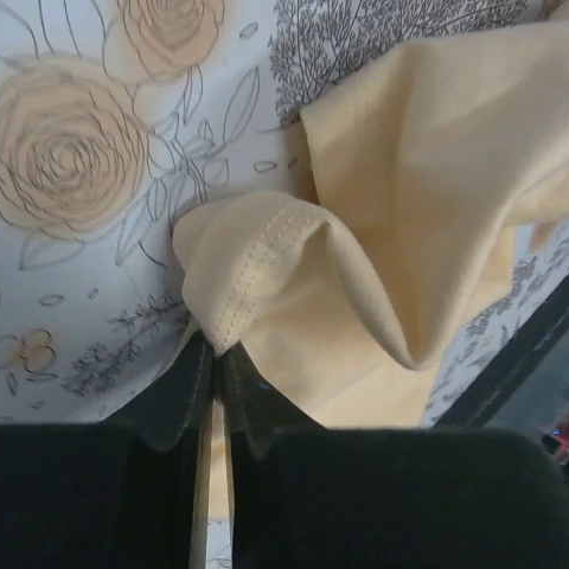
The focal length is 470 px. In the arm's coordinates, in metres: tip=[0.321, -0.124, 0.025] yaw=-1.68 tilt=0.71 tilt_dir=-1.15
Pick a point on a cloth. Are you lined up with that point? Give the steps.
Cloth: at (470, 136)
Spot straight below the gripper: (201, 331)
Offset right in the image ≈ 0.063 m
Offset up in the image ≈ 0.062 m
Image right, in the arm's axes = (cos(yaw), sin(yaw)) = (cos(-1.68), sin(-1.68)) = (-0.109, -0.994)
Image up, in the arm's axes = (-sin(yaw), cos(yaw)) = (0.994, -0.109)
Move = offset right × image right + offset up × image up = 0.063 × (-0.109, -0.994) + 0.062 × (0.994, -0.109) = (0.055, -0.069) m
Goal = tip + move = (0.321, -0.124) + (0.055, -0.069) = (0.376, -0.193) m
Distance to move = √(0.055² + (-0.069)²) = 0.088 m
Lined up (within 0.02 m)? 0.088 ≥ 0.02, so no
